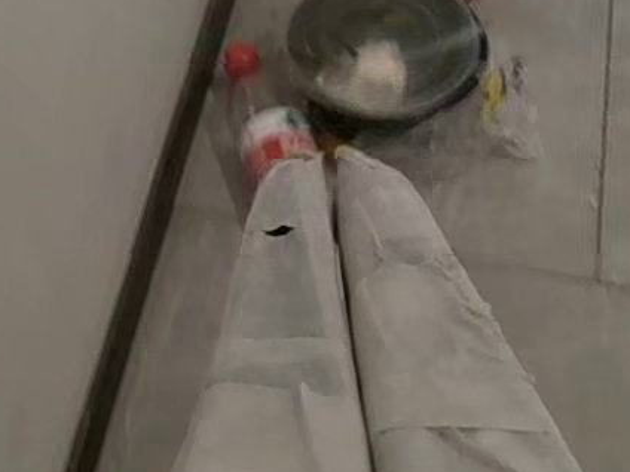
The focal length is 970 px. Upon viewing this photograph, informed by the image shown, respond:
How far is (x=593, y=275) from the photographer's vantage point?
2.703ft

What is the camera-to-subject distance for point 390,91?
2.709 ft

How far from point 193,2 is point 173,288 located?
0.253 metres

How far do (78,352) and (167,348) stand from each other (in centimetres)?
11.3

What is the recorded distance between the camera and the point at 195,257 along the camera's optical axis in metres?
0.821

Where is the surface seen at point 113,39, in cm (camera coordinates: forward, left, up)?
(63.7, 13.5, 13.1)

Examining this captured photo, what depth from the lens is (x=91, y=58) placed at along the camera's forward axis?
1.978 feet

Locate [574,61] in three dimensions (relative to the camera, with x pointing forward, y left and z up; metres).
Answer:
(0.938, -0.244, 0.166)

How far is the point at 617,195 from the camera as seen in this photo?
0.863m

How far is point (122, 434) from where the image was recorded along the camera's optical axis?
744 millimetres

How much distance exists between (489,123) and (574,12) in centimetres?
21.2

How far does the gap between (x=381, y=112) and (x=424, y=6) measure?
125 millimetres

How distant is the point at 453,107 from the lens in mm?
846

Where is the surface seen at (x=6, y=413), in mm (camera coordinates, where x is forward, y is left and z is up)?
(558, 182, -105)

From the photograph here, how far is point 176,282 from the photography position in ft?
2.657

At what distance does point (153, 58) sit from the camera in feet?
2.461
